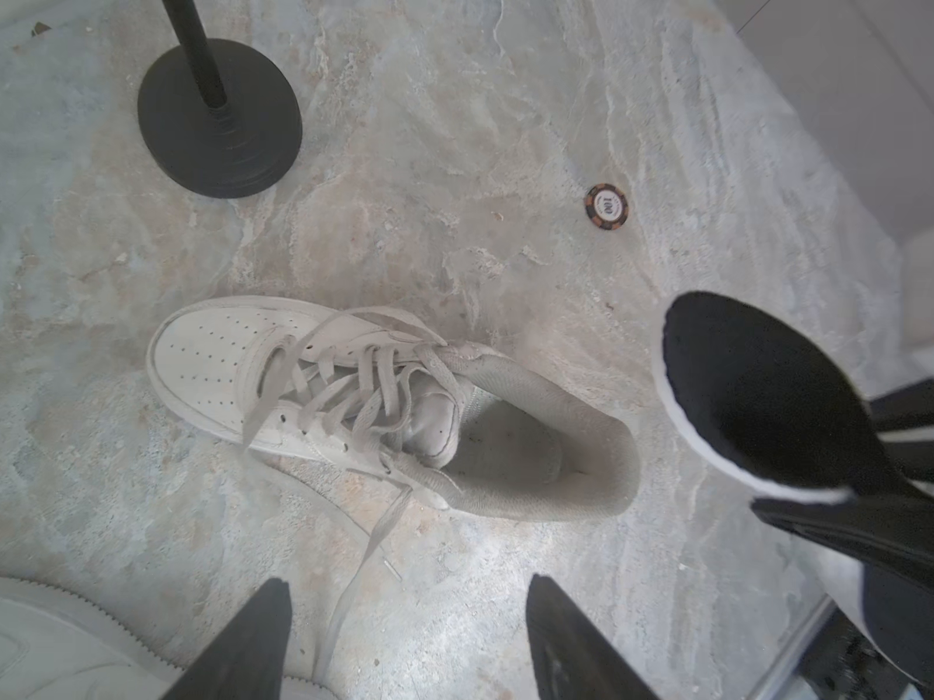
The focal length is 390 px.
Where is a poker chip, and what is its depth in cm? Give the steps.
Position in the image: (606, 207)
Edge pixels: (590, 189), (623, 223)
Apparent size = √((623 − 590)² + (223 − 189)²) = 47 px
Real size ≈ 4.0 cm
Distance from the camera = focal length × real size / apparent size = 390 × 4.0 / 47 = 33.2 cm
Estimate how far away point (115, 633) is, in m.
0.234
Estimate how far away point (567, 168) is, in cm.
33.9
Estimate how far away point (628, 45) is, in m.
0.369
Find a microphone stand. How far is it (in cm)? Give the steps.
Position in the image: (219, 115)
Edge pixels: (160, 168), (253, 48)
Apparent size = √((253 − 160)² + (168 − 48)²) = 152 px
Real size ≈ 10.6 cm
Distance from the camera = focal length × real size / apparent size = 390 × 10.6 / 152 = 27.2 cm
